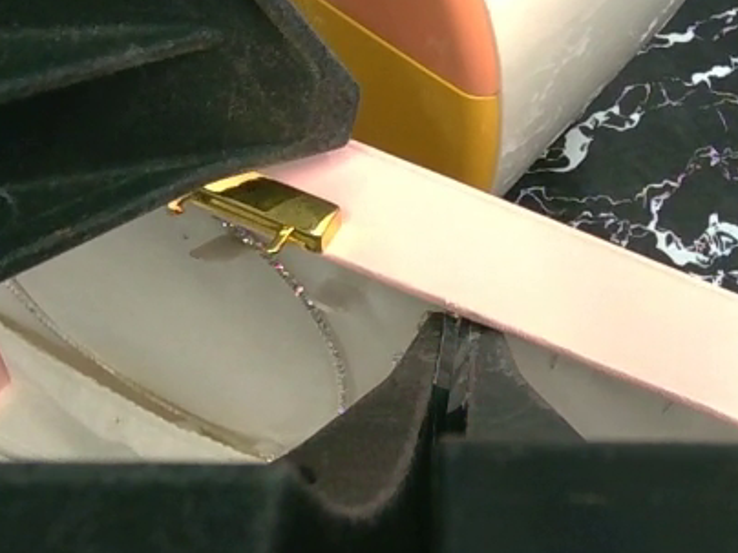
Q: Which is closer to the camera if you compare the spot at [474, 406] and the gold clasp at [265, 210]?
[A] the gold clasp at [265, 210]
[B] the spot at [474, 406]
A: B
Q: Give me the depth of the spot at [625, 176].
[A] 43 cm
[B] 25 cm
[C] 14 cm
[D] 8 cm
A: A
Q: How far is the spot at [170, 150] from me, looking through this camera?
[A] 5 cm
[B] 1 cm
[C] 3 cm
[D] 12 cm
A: D
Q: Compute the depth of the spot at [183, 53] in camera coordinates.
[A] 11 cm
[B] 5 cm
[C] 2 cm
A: A
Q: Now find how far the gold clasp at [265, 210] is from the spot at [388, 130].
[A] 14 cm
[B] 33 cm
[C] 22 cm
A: A
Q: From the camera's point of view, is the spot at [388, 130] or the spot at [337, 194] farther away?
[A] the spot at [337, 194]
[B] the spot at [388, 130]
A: B
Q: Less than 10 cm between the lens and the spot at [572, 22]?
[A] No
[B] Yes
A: A
